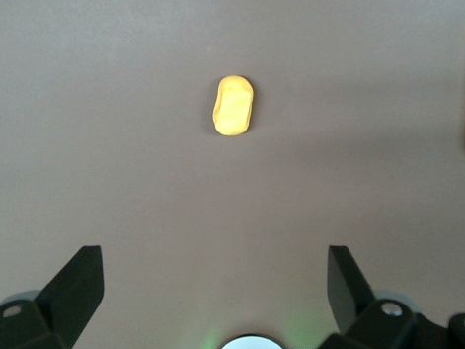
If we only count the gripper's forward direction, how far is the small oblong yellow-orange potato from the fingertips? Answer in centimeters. 42.5
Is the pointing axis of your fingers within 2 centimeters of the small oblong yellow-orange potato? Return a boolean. False
